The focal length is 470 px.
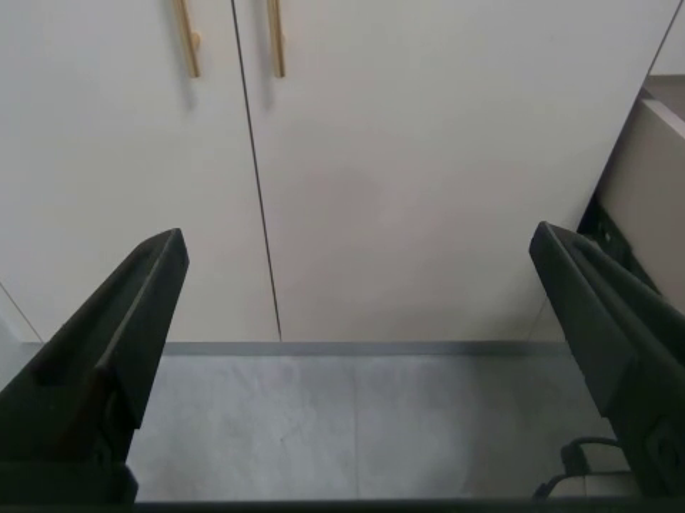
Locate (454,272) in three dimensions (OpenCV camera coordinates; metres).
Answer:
(0.164, 0.024, 0.679)

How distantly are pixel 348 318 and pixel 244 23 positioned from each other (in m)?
0.464

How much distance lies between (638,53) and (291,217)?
16.18 inches

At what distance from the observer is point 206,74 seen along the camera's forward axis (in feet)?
1.500

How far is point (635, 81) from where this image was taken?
0.484 m

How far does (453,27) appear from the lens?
0.437 m

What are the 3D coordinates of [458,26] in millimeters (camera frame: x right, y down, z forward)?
(110, -217, 436)

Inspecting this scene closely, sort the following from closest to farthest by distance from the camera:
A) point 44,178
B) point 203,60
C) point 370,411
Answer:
point 203,60 < point 44,178 < point 370,411

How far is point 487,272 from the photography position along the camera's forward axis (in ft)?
2.236

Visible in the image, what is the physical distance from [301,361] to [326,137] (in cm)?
53.3

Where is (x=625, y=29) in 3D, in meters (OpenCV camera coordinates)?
(0.272, -0.218, 0.446)

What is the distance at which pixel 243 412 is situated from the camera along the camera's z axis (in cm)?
83.4

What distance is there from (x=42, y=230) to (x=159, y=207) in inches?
6.58

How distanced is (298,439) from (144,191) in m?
0.497

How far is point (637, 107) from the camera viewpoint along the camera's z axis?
20.69 inches

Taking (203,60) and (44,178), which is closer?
(203,60)

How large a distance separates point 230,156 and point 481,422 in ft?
2.071

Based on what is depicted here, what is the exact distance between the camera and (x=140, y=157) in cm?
52.0

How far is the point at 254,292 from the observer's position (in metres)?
0.697

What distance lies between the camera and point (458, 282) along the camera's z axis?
0.698m

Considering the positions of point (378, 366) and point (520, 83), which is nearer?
point (520, 83)

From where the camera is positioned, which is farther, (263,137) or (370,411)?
(370,411)

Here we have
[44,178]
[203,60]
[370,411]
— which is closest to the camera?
[203,60]
